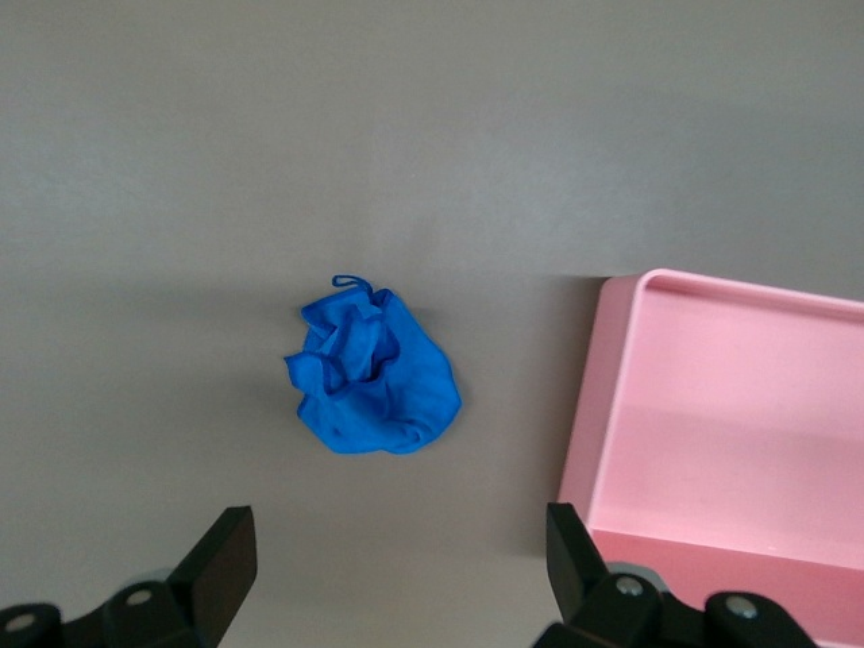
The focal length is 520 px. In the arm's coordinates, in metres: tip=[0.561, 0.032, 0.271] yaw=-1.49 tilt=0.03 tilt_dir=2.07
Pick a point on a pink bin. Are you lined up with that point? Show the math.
Pink bin: at (716, 466)
Spot straight below the gripper: (426, 358)
Gap right in the picture ≈ 0.249 m
Gap up in the picture ≈ -0.099 m
Picture right, in the arm's axes = (cos(yaw), sin(yaw)) = (cos(-1.49), sin(-1.49)) = (0.081, -0.997)
Picture up, in the arm's axes = (-sin(yaw), cos(yaw)) = (0.997, 0.081)
Move = gap right × picture right + gap up × picture up = 0.249 × (0.081, -0.997) + (-0.099) × (0.997, 0.081) = (-0.079, -0.256) m
Goal = tip + move = (0.561, 0.032) + (-0.079, -0.256) = (0.482, -0.224) m
Distance to move = √((-0.079)² + (-0.256)²) = 0.268 m
Lined up (within 0.02 m)? 0.268 ≥ 0.02, so no
